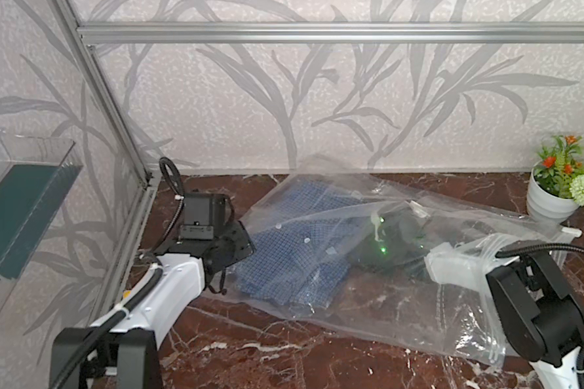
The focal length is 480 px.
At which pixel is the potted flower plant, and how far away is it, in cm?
(560, 184), 103.1 cm
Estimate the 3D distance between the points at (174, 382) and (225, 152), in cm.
57.5
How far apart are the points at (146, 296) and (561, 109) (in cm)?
99.5
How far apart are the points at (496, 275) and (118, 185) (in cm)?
94.9
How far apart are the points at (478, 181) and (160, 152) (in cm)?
80.3
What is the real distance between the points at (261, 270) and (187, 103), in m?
0.430
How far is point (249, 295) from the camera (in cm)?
98.5
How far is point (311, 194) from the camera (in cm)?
111.8
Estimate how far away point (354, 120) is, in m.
1.156
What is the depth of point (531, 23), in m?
0.968
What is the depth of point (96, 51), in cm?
99.5
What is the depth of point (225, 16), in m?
0.951
